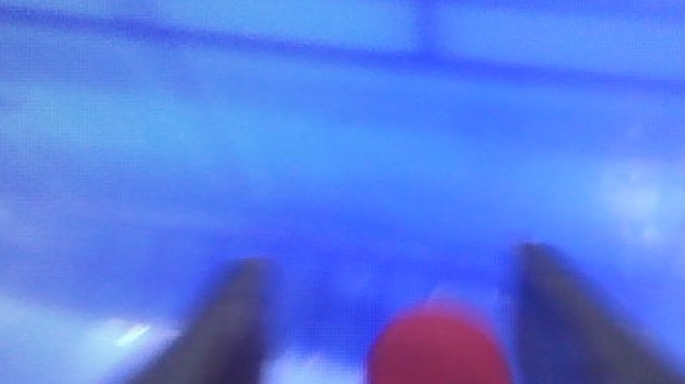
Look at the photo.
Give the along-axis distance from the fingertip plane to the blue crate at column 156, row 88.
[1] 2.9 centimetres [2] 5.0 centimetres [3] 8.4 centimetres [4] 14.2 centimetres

3

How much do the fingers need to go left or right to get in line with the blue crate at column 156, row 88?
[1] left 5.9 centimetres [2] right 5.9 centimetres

1

